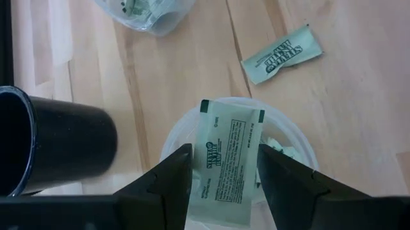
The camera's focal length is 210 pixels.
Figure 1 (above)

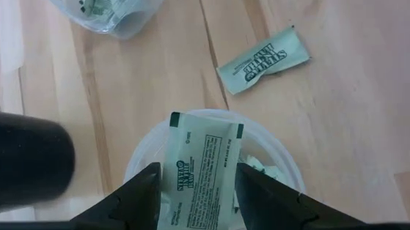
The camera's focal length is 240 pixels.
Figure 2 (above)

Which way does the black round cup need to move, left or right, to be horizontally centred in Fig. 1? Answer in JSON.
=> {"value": "right"}
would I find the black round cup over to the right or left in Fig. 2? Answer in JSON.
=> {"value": "left"}
